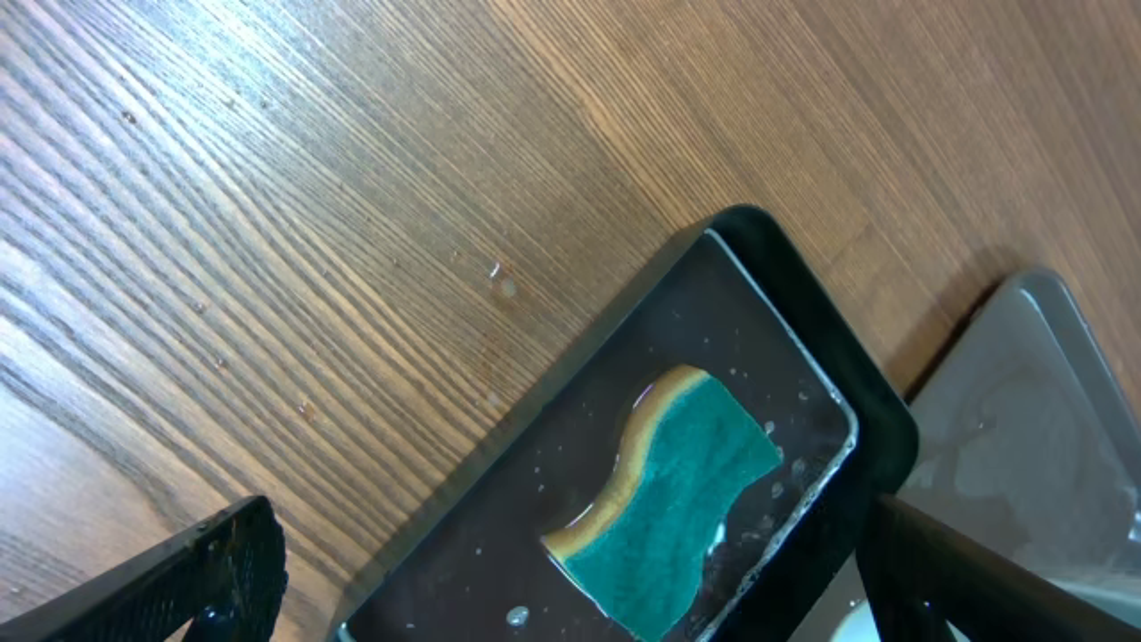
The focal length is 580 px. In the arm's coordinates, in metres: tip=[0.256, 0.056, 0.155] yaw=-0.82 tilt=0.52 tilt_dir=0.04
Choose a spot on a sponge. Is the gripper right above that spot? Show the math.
Sponge: pixel (676, 491)
Spot straight below the gripper: (432, 370)
Gap right in the picture ≈ 0.107 m
Gap up in the picture ≈ -0.056 m
Picture right, in the arm's axes = (cos(yaw), sin(yaw)) = (cos(-0.82), sin(-0.82)) = (0.682, -0.731)
Picture up, in the arm's axes = (-sin(yaw), cos(yaw)) = (0.731, 0.682)
Move = gap right * picture right + gap up * picture up = 0.107 * (0.682, -0.731) + (-0.056) * (0.731, 0.682) = (0.032, -0.116) m
New position = tip + move = (0.256, 0.056) + (0.032, -0.116) = (0.288, -0.060) m
Length of the move = sqrt(0.032^2 + (-0.116)^2) = 0.120 m
Lined up (within 0.02 m)? 0.120 >= 0.02, so no
